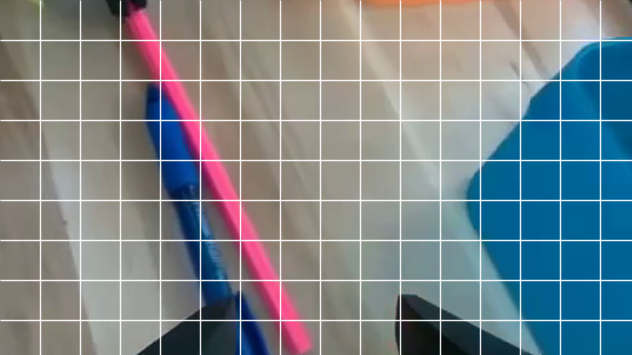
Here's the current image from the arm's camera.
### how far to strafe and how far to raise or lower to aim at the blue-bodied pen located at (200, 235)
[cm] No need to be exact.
Left: 4cm; up: 0cm.

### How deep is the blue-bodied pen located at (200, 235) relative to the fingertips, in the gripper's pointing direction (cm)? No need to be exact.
Approximately 4cm.

